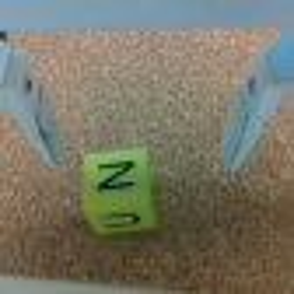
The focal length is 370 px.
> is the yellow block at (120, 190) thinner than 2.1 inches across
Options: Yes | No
Yes
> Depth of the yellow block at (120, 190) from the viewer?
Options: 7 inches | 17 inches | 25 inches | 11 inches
7 inches
